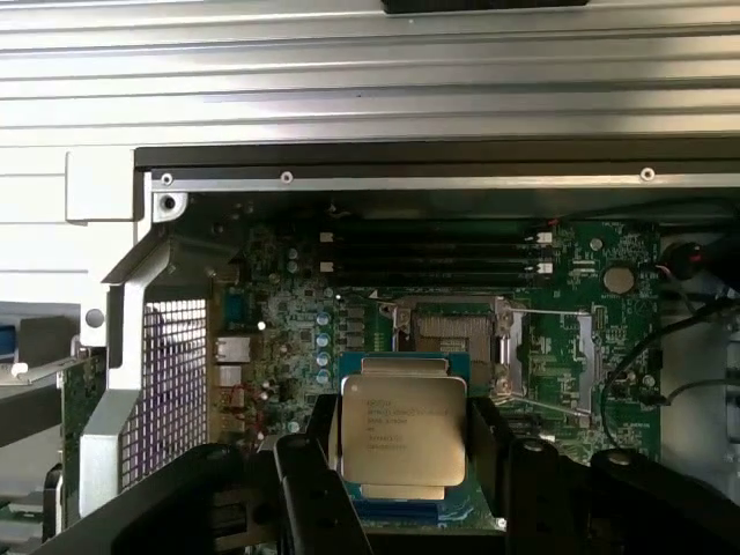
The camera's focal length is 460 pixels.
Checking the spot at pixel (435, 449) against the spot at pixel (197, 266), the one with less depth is the spot at pixel (435, 449).
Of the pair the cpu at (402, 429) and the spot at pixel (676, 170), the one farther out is the spot at pixel (676, 170).
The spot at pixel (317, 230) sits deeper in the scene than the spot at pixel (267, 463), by 8.9 inches.
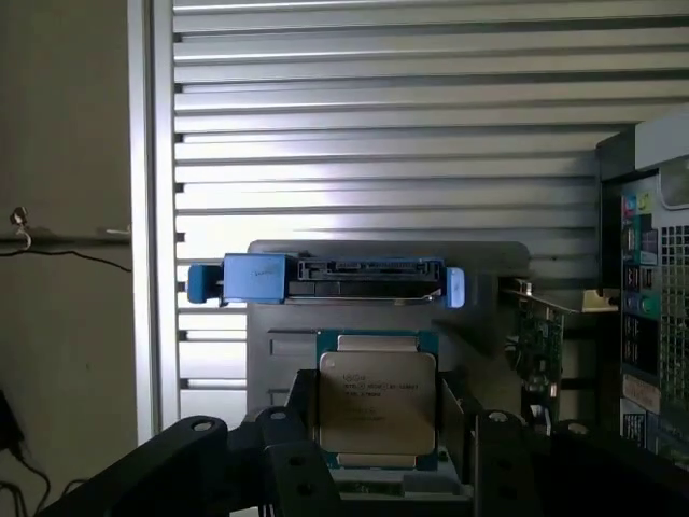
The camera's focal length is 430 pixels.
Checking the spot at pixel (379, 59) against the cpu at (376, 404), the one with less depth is the cpu at (376, 404).
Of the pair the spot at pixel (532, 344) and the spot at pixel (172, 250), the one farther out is the spot at pixel (172, 250).
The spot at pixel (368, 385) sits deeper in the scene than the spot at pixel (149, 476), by 2.4 inches.
